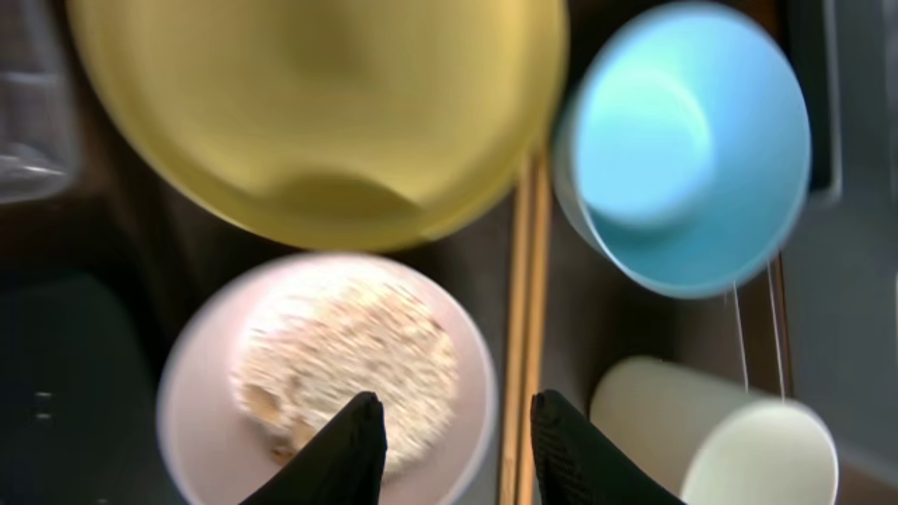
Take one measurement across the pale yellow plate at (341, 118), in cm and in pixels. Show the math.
True size ≈ 17.0 cm
Edges: (118, 124), (547, 124)
Size in the image = 547 - 118 = 429 px
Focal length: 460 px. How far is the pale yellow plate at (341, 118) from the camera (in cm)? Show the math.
Depth = focal length * true size / size in the image = 460 * 17.0 / 429 = 18.2 cm
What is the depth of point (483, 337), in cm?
23.0
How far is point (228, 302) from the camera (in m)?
0.188
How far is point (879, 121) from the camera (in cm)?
25.1
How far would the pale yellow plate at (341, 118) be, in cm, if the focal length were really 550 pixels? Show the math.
Depth = focal length * true size / size in the image = 550 * 17.0 / 429 = 21.8 cm
